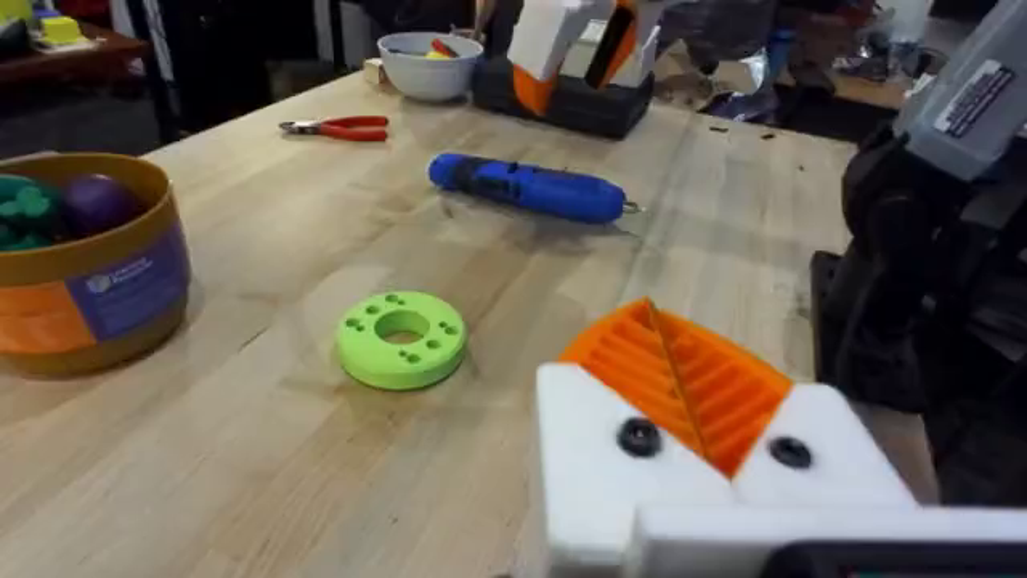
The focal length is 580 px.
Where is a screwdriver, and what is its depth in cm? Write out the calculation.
Position in the image: (527, 183)
Endpoints: (427, 171), (625, 205)
Size in pixels = sqrt((625 - 427)^2 + (205 - 171)^2) = 201 px
True size: about 20.8 cm
Depth = focal length * true size / size in pixels = 580 * 20.8 / 201 = 60.0 cm
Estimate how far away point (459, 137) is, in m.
0.764
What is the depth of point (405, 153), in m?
0.706
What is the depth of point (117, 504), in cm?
30.5
